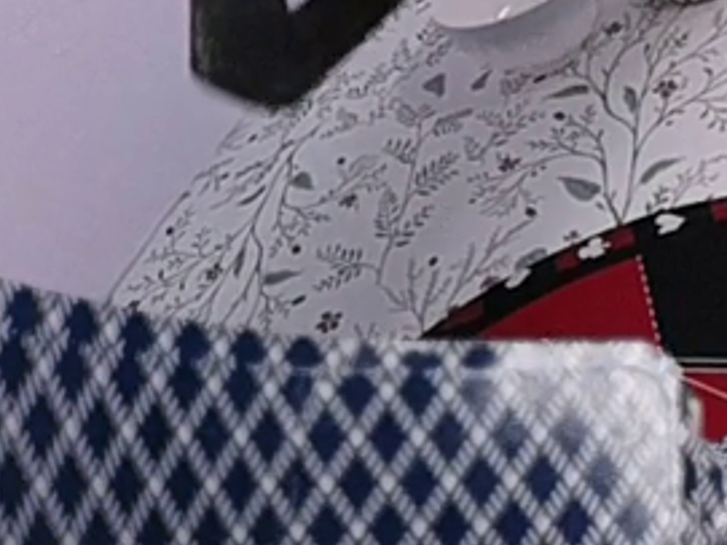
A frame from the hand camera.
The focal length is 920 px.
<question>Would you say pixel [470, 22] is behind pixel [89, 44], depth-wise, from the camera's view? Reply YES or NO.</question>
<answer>NO.</answer>
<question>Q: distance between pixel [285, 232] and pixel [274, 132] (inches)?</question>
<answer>I'd say 5.6 in.</answer>
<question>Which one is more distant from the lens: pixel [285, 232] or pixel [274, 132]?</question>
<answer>That would be pixel [274, 132].</answer>
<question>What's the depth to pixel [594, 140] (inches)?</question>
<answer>Roughly 20.4 in.</answer>
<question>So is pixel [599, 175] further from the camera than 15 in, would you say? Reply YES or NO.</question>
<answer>YES.</answer>
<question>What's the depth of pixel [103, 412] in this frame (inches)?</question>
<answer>Somewhere near 2.1 in.</answer>
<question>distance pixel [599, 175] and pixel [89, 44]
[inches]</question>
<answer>About 15.5 in, straight-line.</answer>
